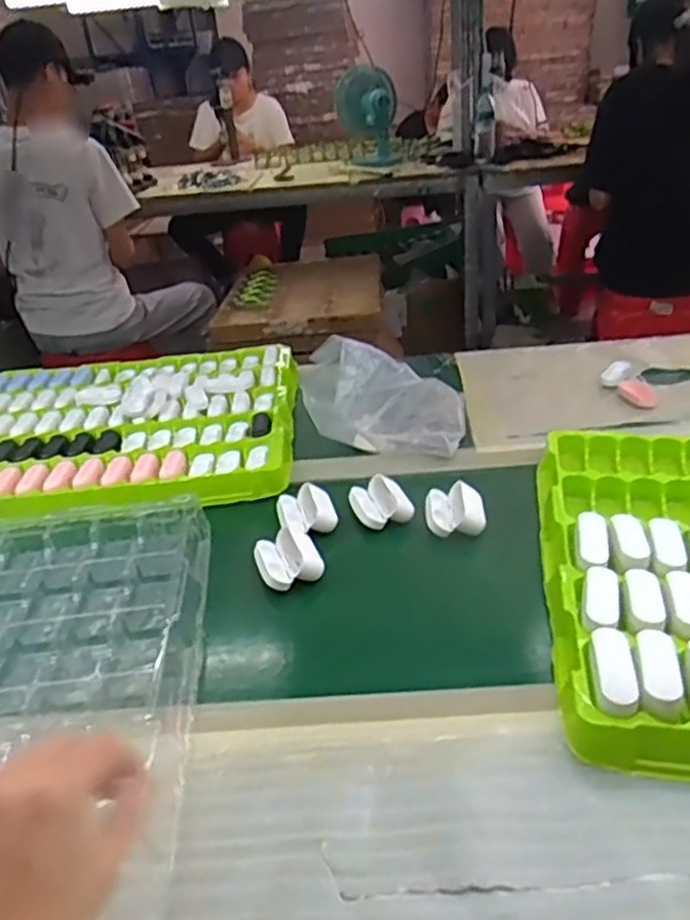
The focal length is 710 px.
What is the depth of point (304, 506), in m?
0.698
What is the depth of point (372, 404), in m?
0.747
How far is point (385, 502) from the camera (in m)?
0.691
